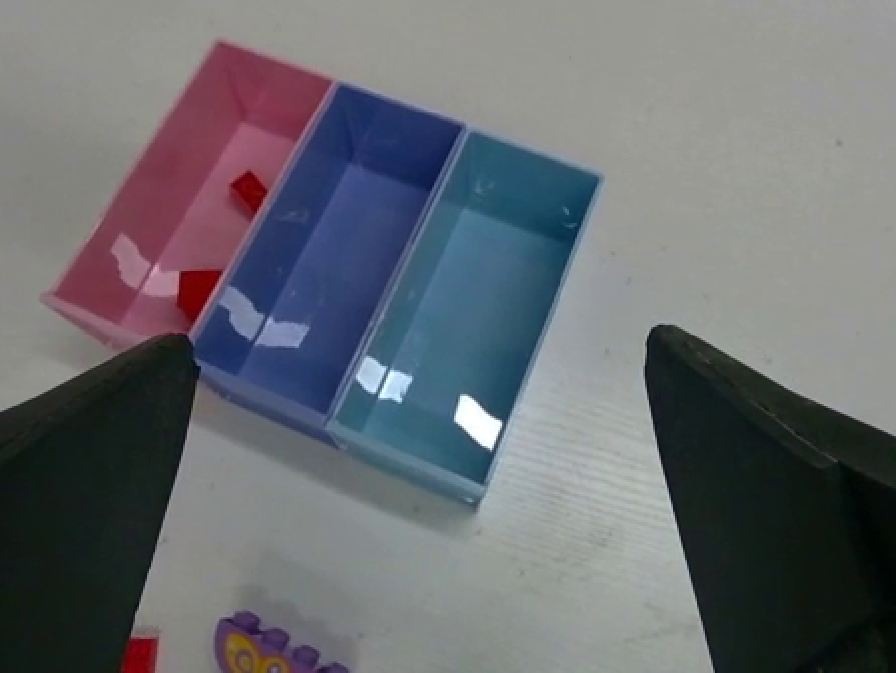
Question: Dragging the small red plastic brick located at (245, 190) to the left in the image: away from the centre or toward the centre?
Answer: Away from the centre

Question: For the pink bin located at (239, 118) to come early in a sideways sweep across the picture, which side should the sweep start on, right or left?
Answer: Left

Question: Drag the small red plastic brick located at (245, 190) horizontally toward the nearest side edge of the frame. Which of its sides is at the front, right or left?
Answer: Left

